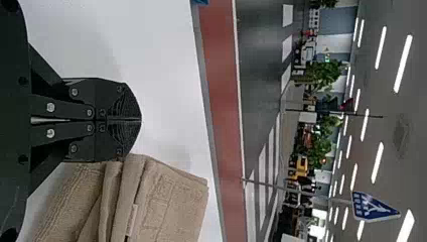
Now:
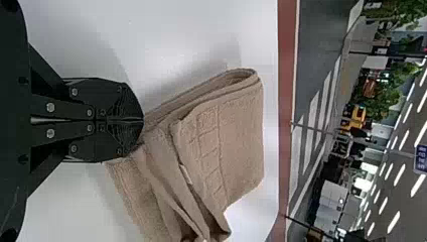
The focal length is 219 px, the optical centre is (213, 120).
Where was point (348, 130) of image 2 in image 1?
[296, 179]
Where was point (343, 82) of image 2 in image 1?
[285, 135]
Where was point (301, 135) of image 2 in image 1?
[254, 190]
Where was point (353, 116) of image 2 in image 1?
[298, 166]
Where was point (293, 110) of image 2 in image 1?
[243, 166]
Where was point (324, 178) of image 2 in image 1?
[281, 232]
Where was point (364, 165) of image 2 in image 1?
[314, 212]
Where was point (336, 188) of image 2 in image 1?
[294, 240]
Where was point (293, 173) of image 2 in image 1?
[250, 233]
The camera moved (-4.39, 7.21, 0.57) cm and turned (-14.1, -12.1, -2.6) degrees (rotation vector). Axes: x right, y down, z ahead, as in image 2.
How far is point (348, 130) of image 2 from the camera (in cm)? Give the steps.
In image 1: (296, 179)
Lens distortion: small
With the camera's turn undone = (296, 179) rotated by (14.1, 12.1, 2.6) degrees = (348, 132)
Disparity in y = 132 - 130 = 2 px, too small to triangulate
Depth by eye ≈ 789.7 cm
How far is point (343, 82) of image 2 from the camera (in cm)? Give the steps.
In image 1: (285, 135)
Lens distortion: small
With the camera's turn undone = (285, 135) rotated by (14.1, 12.1, 2.6) degrees = (343, 84)
Disparity in y = 84 - 82 = 2 px, too small to triangulate
Depth by eye ≈ 644.7 cm
